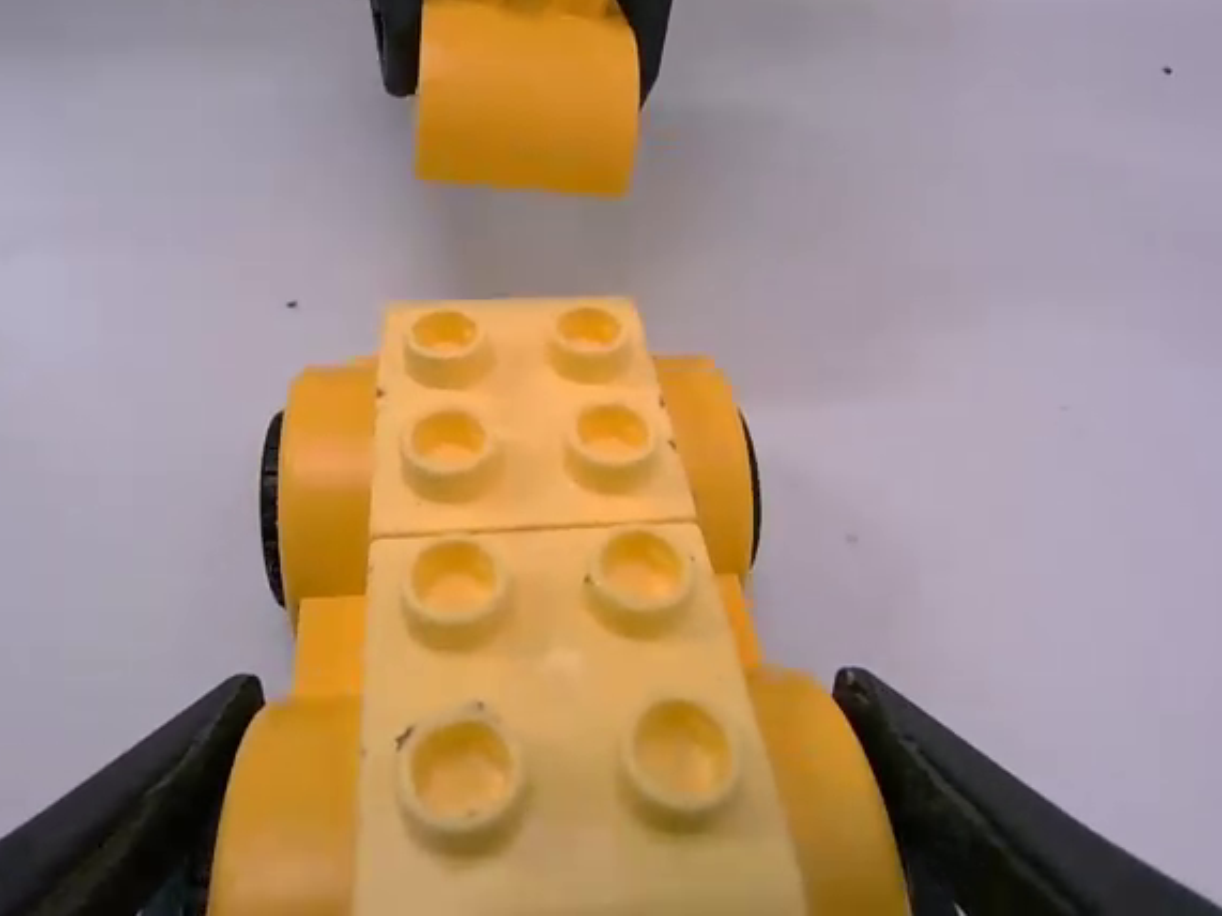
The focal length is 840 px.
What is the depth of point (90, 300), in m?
0.164
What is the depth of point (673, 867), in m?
0.061
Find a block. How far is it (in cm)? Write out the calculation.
Pixel: (566, 760)
Edge pixels: (362, 720), (754, 720)
Size in pixels = 754 − 362 = 392 px
Actual size ≈ 3.2 cm
Distance from the camera = focal length × actual size / size in pixels = 840 × 3.2 / 392 = 6.9 cm
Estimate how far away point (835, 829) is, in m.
0.071
